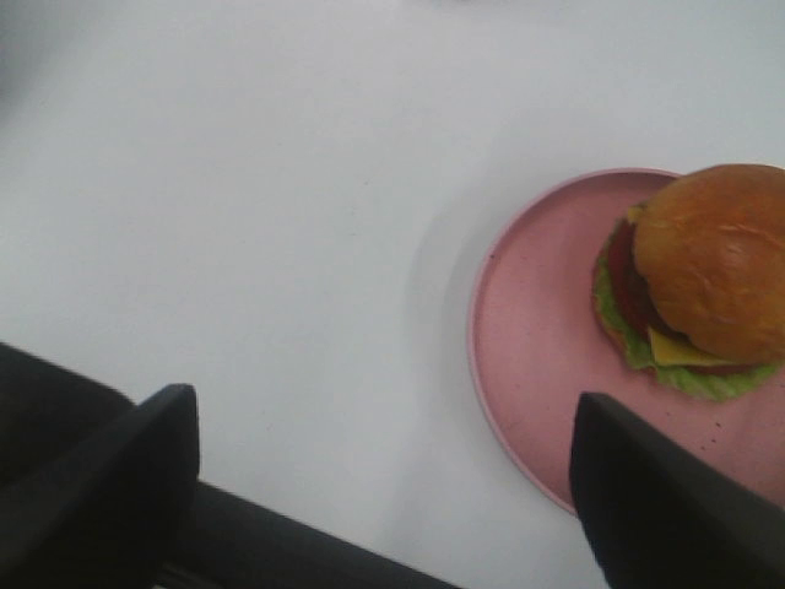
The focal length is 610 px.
The forward distance from the fingertips along the tool axis to the pink plate at (540, 331) is 20.1 centimetres.
For the fingers to line up with the burger at (716, 259), the hand should shift 14.4 centimetres to the right.
The along-axis distance from the fingertips to the burger at (716, 259) works out to 14.9 centimetres.
Seen from the wrist camera, the pink plate at (540, 331) is offset from the fingertips by 8.5 centimetres to the right.
